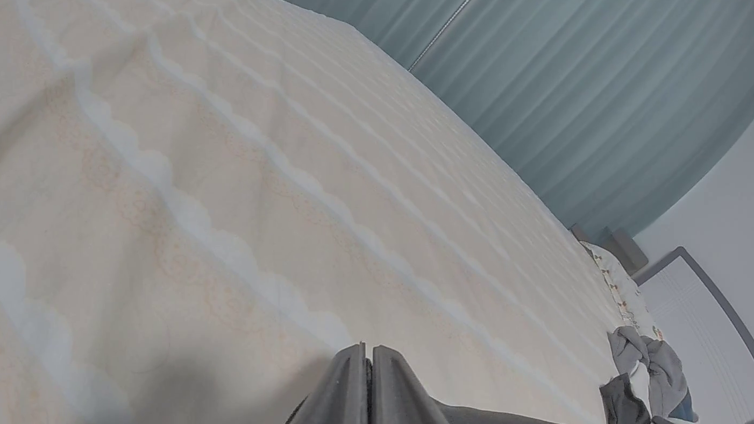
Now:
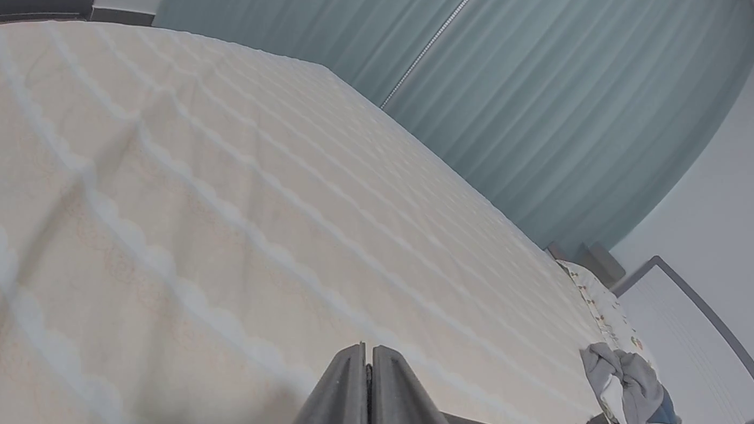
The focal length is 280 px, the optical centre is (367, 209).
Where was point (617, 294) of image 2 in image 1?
[638, 282]
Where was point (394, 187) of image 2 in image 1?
[427, 139]
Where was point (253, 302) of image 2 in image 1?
[269, 229]
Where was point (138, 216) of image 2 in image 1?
[135, 120]
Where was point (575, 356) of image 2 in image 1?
[604, 338]
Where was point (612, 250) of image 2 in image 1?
[636, 237]
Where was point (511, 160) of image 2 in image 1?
[541, 134]
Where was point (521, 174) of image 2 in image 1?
[550, 149]
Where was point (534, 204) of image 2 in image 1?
[559, 179]
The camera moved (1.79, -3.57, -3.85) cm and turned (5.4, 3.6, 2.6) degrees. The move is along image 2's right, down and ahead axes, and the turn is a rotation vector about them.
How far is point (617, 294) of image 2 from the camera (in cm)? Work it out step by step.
In image 1: (638, 282)
Lens distortion: too large to triangulate
Depth by eye ≈ 124.2 cm
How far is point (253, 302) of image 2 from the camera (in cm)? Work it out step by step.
In image 1: (269, 229)
Lens distortion: too large to triangulate
Depth by eye ≈ 17.2 cm
